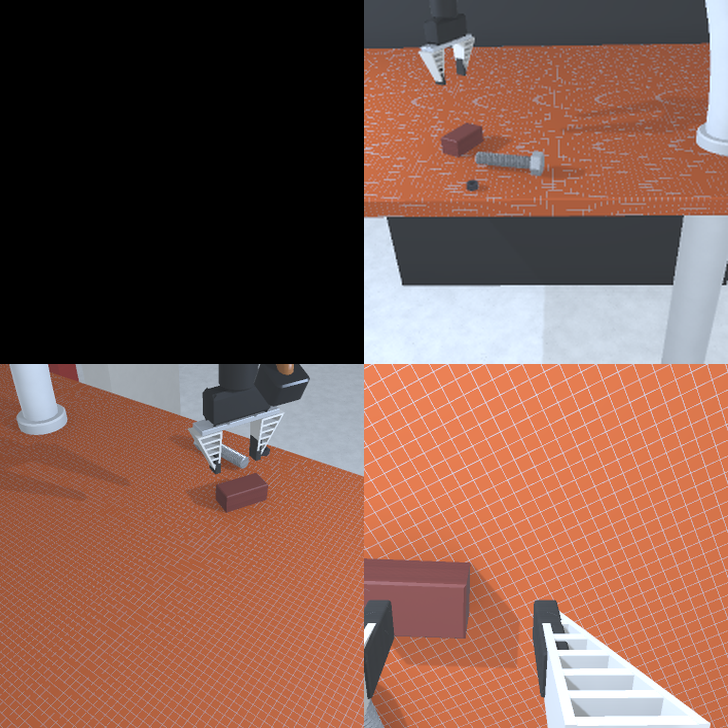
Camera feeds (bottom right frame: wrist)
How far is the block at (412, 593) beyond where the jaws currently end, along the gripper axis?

Along the tool axis, the block at (412, 593) sits beyond the tool tip by 7.0cm.

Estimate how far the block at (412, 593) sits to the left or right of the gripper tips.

The left/right gap between the gripper fingers and the block at (412, 593) measures 3.3cm left.

